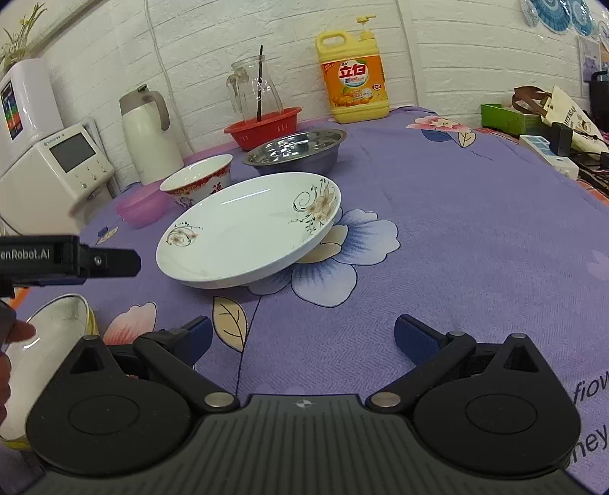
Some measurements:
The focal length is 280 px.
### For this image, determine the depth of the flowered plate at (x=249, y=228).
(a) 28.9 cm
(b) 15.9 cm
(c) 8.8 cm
(a)

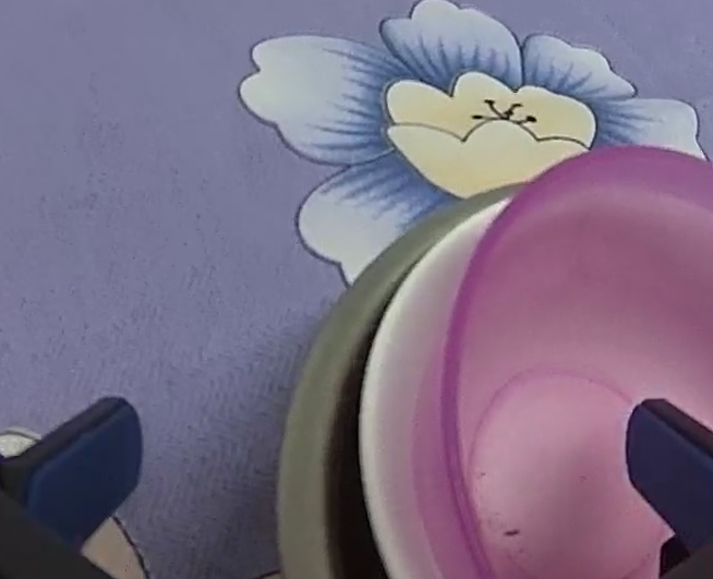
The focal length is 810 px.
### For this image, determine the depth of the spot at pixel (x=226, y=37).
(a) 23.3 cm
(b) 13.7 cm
(a)

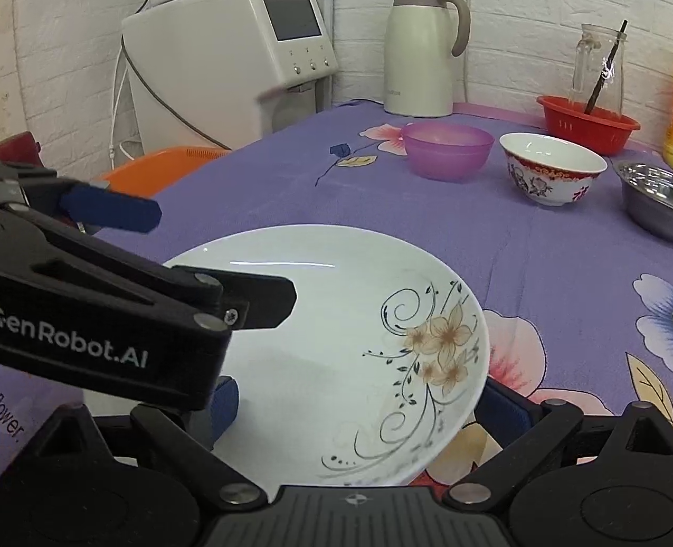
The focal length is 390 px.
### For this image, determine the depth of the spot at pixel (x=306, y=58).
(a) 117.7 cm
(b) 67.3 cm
(b)

